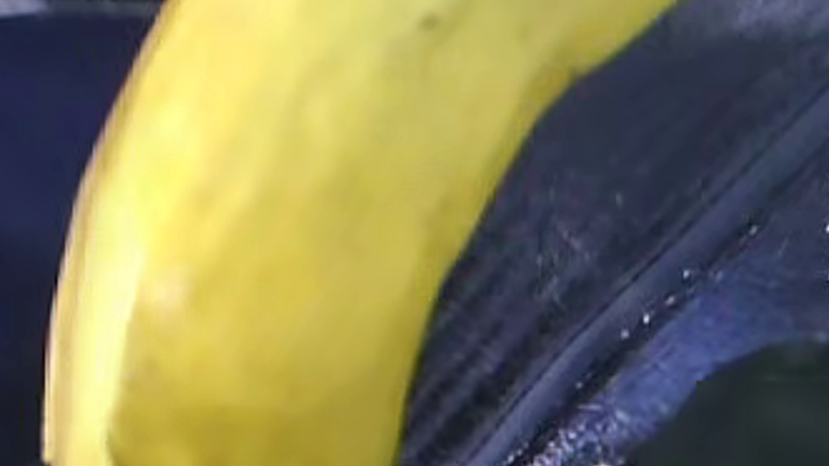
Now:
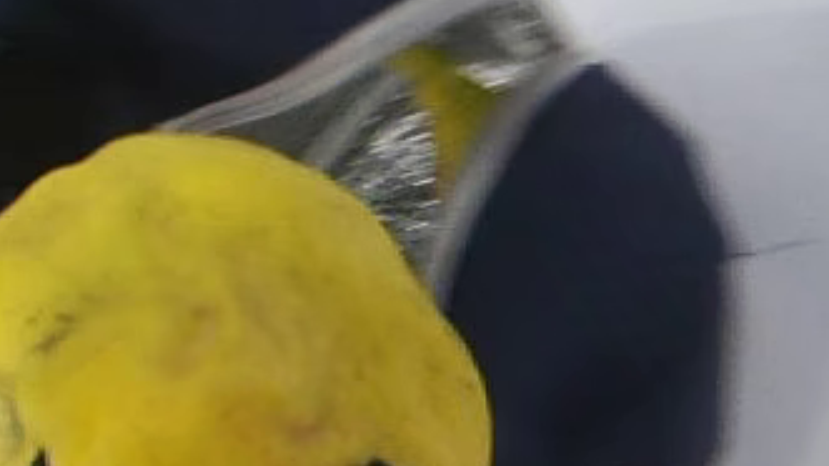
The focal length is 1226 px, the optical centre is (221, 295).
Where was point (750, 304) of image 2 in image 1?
out of view
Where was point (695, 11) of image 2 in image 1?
out of view
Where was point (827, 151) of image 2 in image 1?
out of view
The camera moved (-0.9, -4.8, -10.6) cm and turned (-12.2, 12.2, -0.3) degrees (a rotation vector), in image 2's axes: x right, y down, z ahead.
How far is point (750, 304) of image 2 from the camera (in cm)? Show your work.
Match in image 1: out of view, so can't triangulate
Depth by eye ≈ 41.1 cm
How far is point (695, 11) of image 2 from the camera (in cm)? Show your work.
Match in image 1: out of view, so can't triangulate
Depth by eye ≈ 46.2 cm
